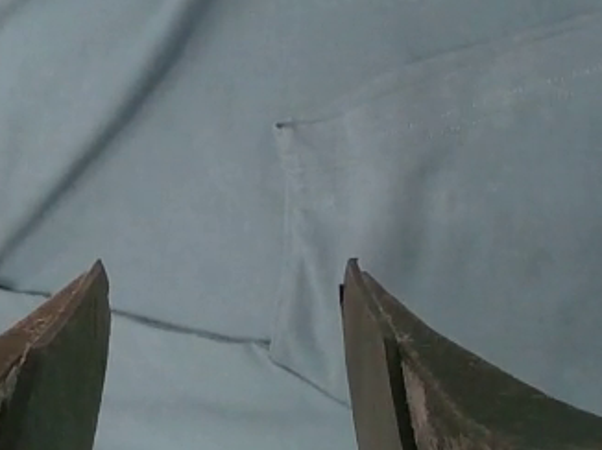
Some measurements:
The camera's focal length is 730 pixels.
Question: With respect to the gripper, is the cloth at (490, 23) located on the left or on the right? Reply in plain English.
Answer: In this image, the cloth at (490, 23) sits on the gripper's right.

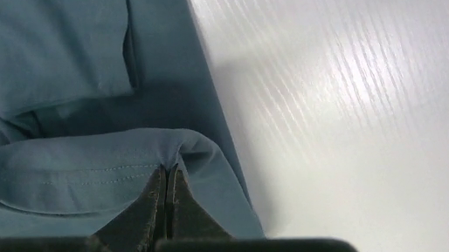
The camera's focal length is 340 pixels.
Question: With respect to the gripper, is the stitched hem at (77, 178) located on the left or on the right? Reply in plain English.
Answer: In this image, the stitched hem at (77, 178) sits on the gripper's left.

